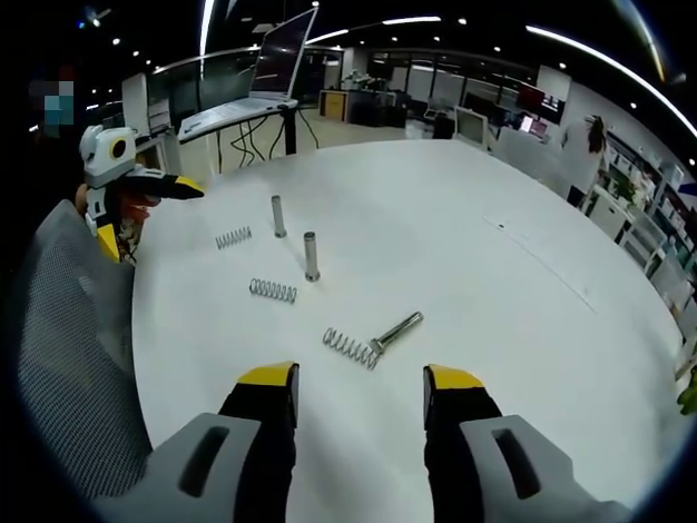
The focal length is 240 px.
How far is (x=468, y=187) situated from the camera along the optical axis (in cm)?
49.2

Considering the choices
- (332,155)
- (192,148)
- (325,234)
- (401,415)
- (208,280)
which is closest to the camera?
(401,415)

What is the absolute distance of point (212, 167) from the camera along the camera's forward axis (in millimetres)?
2473

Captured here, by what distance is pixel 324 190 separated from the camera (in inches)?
16.44

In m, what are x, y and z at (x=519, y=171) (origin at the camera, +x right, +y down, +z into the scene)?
(0.692, -0.371, 0.727)

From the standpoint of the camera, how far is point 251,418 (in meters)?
0.06

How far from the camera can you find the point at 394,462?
12.7 centimetres

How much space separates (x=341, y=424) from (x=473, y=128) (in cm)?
241.7

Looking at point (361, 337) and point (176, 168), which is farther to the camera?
point (176, 168)

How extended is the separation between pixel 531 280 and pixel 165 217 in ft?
2.11

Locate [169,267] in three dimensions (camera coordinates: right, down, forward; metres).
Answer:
(-0.248, 0.007, 0.259)

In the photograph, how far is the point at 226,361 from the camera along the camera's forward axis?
181 mm

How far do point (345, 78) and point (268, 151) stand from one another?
132.89 inches

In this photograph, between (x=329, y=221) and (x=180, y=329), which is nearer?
(x=180, y=329)

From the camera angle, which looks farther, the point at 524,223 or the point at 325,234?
the point at 524,223

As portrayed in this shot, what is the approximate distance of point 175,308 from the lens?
21.4 centimetres

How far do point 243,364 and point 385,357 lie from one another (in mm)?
128

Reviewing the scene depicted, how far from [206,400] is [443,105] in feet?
20.14

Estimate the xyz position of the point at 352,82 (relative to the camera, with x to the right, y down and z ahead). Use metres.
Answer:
(0.051, -4.180, 4.368)

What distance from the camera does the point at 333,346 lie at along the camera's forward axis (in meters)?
0.20

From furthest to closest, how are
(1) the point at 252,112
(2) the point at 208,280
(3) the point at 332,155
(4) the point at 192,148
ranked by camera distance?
(4) the point at 192,148, (3) the point at 332,155, (1) the point at 252,112, (2) the point at 208,280

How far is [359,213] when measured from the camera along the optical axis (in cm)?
36.7

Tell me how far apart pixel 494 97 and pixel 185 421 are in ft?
20.36
